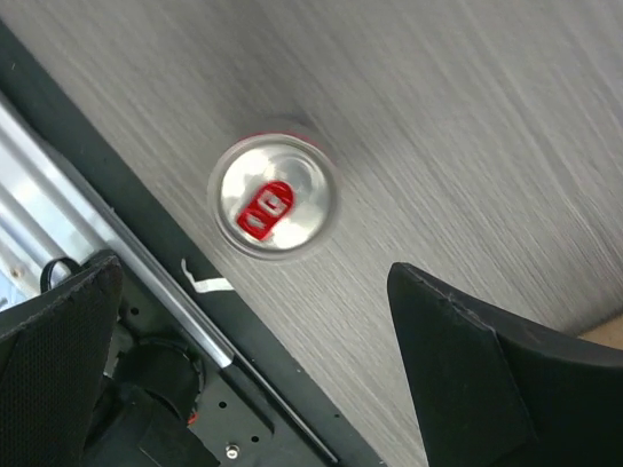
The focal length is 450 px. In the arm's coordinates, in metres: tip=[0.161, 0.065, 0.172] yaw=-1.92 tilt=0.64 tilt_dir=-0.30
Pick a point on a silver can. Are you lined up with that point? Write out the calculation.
Silver can: pixel (274, 192)
Spot straight below the gripper: (262, 243)
Gap right in the image ~ 0.004 m
Gap up in the image ~ 0.021 m
Image right, in the arm's axes = (cos(yaw), sin(yaw)) = (cos(-1.92), sin(-1.92)) = (-0.342, -0.940)
Image up, in the arm's axes = (-sin(yaw), cos(yaw)) = (0.940, -0.342)
Move = gap right * image right + gap up * image up = 0.004 * (-0.342, -0.940) + 0.021 * (0.940, -0.342) = (0.018, -0.011) m
New position = tip + move = (0.161, 0.065) + (0.018, -0.011) = (0.179, 0.054) m
Distance to move = sqrt(0.018**2 + (-0.011)**2) = 0.021 m
Lined up (within 0.02 m)? 0.021 >= 0.02, so no
